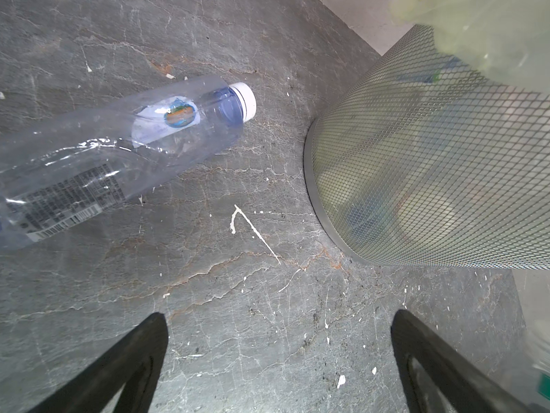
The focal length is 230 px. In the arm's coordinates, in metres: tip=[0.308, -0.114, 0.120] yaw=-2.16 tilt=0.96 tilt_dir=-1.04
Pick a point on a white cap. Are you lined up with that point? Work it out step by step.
White cap: pixel (240, 88)
Spot straight below the gripper: (203, 312)
Gap right in the picture ≈ -0.001 m
Gap up in the picture ≈ 0.169 m
Picture right, in the arm's axes = (cos(yaw), sin(yaw)) = (cos(-2.16), sin(-2.16)) = (-0.556, -0.831)
Picture up, in the arm's axes = (-sin(yaw), cos(yaw)) = (0.831, -0.556)
Move = gap right · picture right + gap up · picture up = -0.001 · (-0.556, -0.831) + 0.169 · (0.831, -0.556) = (0.141, -0.093) m
Goal = tip + move = (0.308, -0.114) + (0.141, -0.093) = (0.449, -0.207) m
Length of the move = √(0.141² + (-0.093)²) = 0.169 m
Lined up (within 0.02 m)? 0.169 ≥ 0.02, so no
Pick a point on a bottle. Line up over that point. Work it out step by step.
Bottle: pixel (39, 179)
Spot straight below the gripper: (203, 312)
Gap right in the picture ≈ -0.100 m
Gap up in the picture ≈ 0.061 m
Picture right, in the arm's axes = (cos(yaw), sin(yaw)) = (cos(-2.16), sin(-2.16)) = (-0.556, -0.831)
Picture up, in the arm's axes = (-sin(yaw), cos(yaw)) = (0.831, -0.556)
Move = gap right · picture right + gap up · picture up = -0.100 · (-0.556, -0.831) + 0.061 · (0.831, -0.556) = (0.106, 0.049) m
Goal = tip + move = (0.308, -0.114) + (0.106, 0.049) = (0.414, -0.065) m
Length of the move = √(0.106² + 0.049²) = 0.117 m
Lined up before moving (within 0.02 m)? 0.117 ≥ 0.02, so no
